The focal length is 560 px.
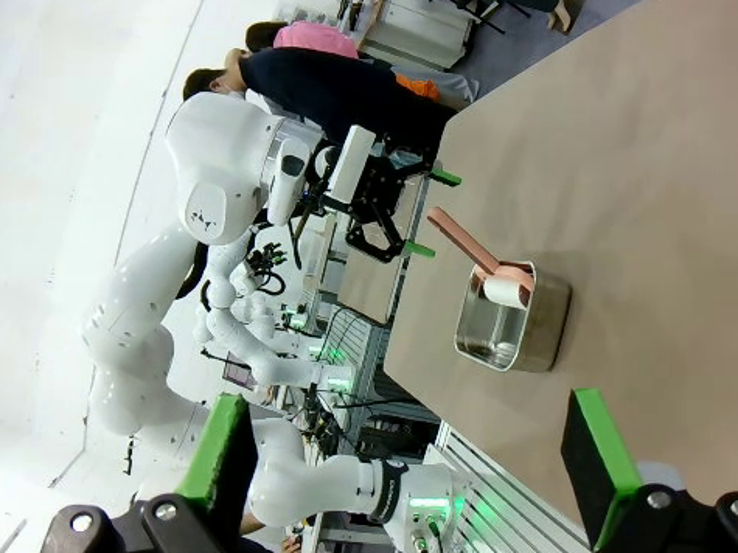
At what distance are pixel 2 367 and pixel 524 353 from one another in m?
4.323

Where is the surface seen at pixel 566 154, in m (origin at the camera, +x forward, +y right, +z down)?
(0.685, 0.253, -0.157)

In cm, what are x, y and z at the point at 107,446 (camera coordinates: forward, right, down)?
(414.9, -214.5, 138.5)

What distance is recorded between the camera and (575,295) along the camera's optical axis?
23.45 inches

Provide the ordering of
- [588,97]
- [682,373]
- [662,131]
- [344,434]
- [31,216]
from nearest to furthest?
[682,373] < [662,131] < [588,97] < [344,434] < [31,216]

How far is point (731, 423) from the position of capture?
344mm

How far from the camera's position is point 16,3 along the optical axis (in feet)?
11.049

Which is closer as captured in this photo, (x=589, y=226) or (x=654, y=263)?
(x=654, y=263)

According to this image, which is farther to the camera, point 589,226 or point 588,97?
point 588,97

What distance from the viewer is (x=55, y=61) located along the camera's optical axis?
11.607ft

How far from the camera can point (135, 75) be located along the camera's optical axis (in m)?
3.738

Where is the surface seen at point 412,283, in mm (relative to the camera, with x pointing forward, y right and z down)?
(1179, 91, 15)

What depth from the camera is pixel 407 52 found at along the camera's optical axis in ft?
12.673

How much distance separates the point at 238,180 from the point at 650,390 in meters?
0.481

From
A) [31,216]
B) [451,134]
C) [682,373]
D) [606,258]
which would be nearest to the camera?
[682,373]

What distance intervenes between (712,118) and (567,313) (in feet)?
0.868

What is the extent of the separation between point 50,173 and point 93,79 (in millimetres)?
745

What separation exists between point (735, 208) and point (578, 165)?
0.281 metres

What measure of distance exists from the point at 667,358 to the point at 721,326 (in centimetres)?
6.4

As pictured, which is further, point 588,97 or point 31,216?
point 31,216

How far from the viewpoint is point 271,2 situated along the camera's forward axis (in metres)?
3.955

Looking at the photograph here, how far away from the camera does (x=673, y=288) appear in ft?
1.459

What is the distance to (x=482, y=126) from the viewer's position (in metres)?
1.023
